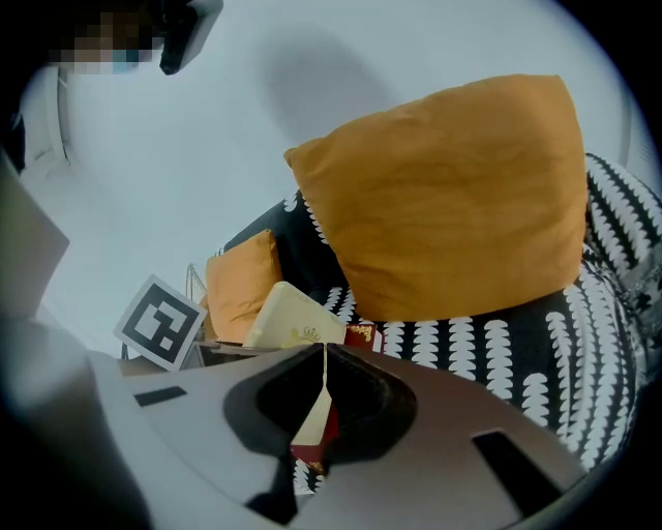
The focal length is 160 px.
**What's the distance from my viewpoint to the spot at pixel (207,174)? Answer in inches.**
15.5 inches.

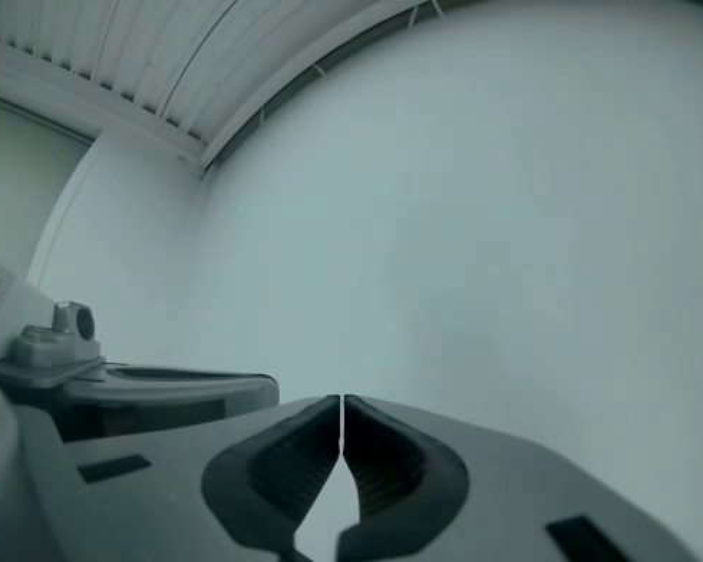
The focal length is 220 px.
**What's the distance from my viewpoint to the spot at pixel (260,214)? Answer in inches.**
31.6 inches.

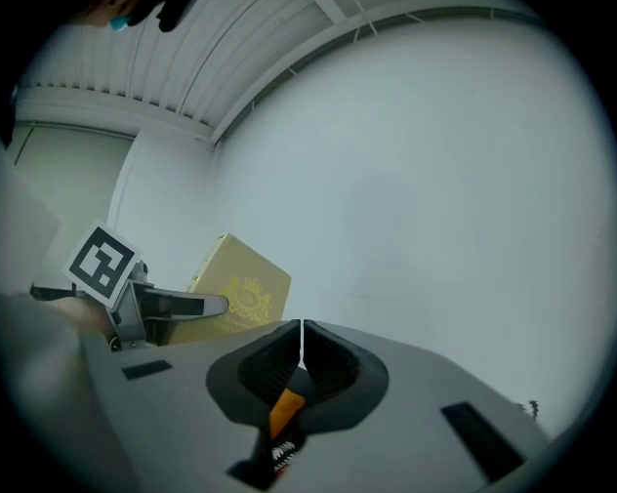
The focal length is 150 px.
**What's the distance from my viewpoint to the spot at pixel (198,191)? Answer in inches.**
58.1 inches.

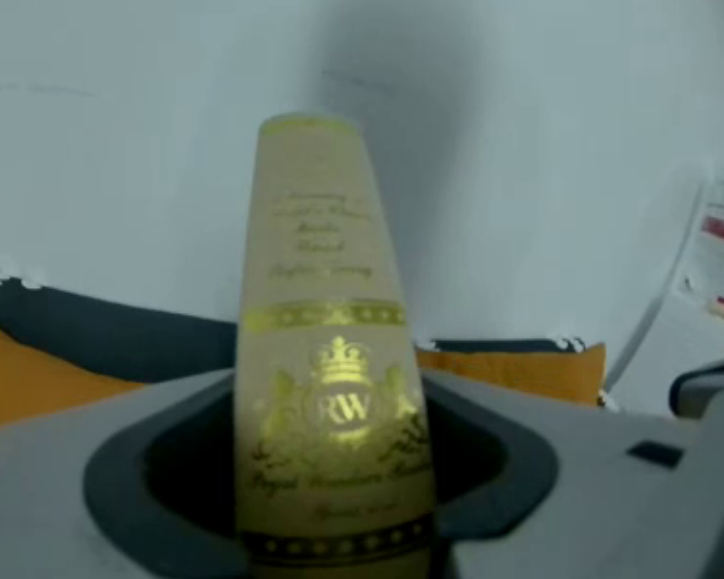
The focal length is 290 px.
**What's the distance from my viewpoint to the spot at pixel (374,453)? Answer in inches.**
3.1 inches.

